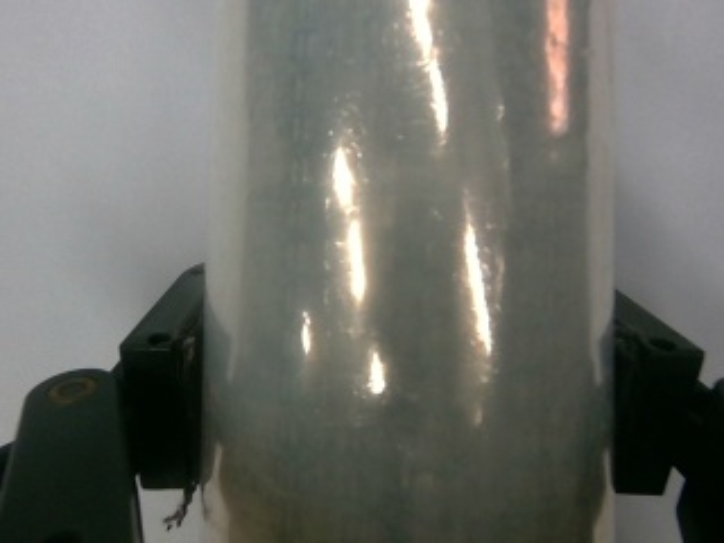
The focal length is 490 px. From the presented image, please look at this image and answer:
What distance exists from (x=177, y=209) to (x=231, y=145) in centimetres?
4.6

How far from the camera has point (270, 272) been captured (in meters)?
0.063

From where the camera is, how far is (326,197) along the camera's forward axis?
6.1 cm

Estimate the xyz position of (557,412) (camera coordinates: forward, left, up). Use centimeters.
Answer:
(6.7, -2.6, -1.9)

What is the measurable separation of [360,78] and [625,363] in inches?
2.25

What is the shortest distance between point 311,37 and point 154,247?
6.5 centimetres

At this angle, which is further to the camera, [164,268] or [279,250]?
[164,268]

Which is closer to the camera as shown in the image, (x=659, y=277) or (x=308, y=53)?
(x=308, y=53)

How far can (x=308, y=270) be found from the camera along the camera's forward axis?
2.41 inches

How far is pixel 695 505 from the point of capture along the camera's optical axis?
7.1 centimetres

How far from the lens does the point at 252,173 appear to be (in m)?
0.065

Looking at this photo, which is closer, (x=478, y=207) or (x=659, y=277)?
(x=478, y=207)

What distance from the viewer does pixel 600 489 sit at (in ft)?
0.241

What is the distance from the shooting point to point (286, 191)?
62mm

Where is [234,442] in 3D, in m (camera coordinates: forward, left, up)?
(0.067, 0.018, -0.023)

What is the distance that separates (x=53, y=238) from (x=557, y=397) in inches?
4.11

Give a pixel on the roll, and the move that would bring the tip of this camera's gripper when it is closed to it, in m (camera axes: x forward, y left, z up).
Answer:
(410, 227), offset (-0.052, -0.004, 0.012)

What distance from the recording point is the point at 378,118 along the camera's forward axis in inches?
2.38
